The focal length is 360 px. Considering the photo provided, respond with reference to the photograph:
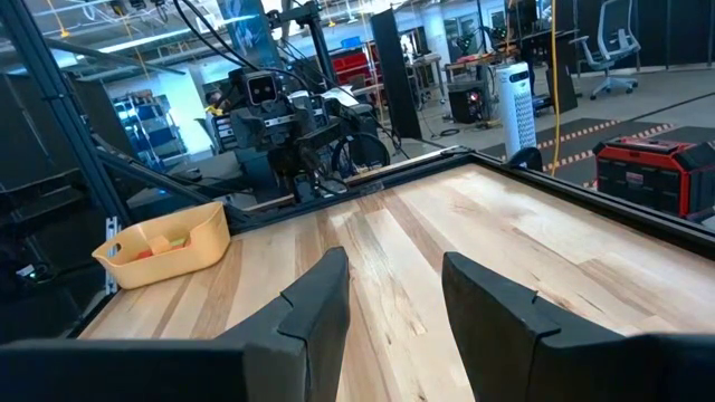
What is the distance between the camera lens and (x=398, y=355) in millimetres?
327

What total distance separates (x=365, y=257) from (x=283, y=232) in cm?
23.0

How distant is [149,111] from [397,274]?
4.16 m

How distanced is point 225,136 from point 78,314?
373mm

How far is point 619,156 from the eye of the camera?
1.99 metres

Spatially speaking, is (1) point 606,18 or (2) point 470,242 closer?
(2) point 470,242

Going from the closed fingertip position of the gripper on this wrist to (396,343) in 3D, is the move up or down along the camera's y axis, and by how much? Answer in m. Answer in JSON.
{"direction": "down", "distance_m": 0.112}

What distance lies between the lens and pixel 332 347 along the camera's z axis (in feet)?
0.26

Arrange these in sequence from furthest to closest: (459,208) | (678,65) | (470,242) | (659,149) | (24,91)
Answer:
(678,65)
(24,91)
(659,149)
(459,208)
(470,242)

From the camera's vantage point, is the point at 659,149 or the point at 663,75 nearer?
the point at 659,149

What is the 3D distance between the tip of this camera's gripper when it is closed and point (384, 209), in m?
0.57

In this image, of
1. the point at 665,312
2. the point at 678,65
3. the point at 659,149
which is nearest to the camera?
the point at 665,312

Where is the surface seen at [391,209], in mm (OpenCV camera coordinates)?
(53, 9, 668)

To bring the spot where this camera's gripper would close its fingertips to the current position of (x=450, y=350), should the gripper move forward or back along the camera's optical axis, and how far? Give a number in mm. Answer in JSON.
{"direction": "forward", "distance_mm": 209}

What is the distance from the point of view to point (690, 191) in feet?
5.66

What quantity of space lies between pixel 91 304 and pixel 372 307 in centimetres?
51.6

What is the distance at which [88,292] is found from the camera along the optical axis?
0.66 m

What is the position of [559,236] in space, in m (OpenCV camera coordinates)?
(0.240, 0.039, 0.443)

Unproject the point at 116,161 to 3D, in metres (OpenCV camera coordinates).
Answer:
(-0.458, -0.080, 0.674)

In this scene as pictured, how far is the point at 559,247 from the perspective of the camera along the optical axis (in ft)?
1.38

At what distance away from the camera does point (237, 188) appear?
1115 mm

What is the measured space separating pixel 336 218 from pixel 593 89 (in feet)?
17.35

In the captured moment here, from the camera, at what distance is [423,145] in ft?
13.89

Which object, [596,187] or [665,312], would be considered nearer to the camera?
[665,312]

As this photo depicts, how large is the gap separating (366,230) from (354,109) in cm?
28.1

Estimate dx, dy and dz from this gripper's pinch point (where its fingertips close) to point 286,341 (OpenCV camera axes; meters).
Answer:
(-0.023, 0.003, -0.052)

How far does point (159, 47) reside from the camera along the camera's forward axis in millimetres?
3800
